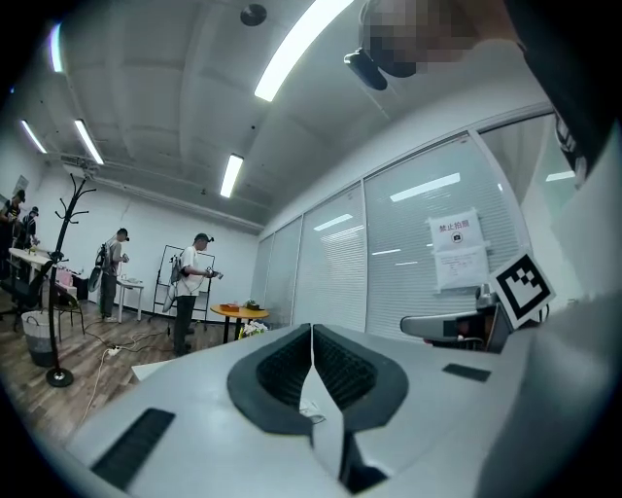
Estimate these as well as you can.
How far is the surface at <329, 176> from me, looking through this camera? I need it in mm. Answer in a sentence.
Seen from the camera, the surface at <329, 176> lies at a depth of 1959 millimeters.
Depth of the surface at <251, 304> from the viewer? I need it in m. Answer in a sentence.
The surface at <251, 304> sits 2.557 meters from the camera.
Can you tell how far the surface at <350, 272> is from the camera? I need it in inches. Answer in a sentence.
Relative to the camera, the surface at <350, 272> sits at a depth of 53.5 inches.
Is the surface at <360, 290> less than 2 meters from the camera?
Yes
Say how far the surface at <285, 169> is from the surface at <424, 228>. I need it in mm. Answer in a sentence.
Measured in 3D, the distance from the surface at <285, 169> to the surface at <424, 228> is 3028 millimeters.
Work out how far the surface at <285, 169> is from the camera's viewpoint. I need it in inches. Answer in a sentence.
The surface at <285, 169> lies at roughly 117.9 inches from the camera.
